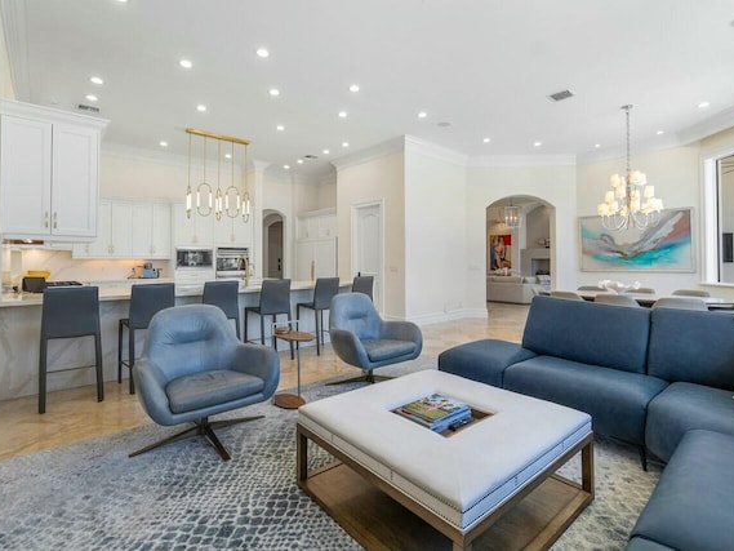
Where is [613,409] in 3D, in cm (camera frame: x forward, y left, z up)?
(224, -144, -78)

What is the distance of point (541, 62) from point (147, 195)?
6978 mm

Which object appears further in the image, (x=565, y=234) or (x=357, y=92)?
(x=565, y=234)

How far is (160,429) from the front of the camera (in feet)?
9.23

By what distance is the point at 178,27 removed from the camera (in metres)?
3.64

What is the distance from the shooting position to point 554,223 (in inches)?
307

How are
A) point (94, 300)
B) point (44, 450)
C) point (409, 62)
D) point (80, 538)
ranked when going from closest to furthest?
point (80, 538), point (44, 450), point (94, 300), point (409, 62)

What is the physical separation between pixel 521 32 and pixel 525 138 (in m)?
3.34

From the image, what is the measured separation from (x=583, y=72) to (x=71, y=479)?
5.76m

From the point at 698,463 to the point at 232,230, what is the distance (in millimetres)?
8006

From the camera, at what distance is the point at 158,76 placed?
15.0 ft

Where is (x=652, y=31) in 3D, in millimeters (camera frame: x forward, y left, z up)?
(3587, -2678, 2286)

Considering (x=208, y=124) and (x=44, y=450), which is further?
(x=208, y=124)

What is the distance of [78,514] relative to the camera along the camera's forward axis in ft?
6.22

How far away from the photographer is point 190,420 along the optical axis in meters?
2.30

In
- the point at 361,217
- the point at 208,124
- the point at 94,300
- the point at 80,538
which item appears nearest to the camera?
the point at 80,538

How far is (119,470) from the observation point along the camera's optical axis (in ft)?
7.46

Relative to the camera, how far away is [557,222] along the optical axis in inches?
304

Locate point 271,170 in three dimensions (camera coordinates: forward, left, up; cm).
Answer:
(897, 214, 237)

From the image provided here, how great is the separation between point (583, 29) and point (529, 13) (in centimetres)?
64

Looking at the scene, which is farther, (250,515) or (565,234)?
(565,234)

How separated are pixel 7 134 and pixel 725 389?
565 centimetres

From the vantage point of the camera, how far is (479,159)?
783 cm
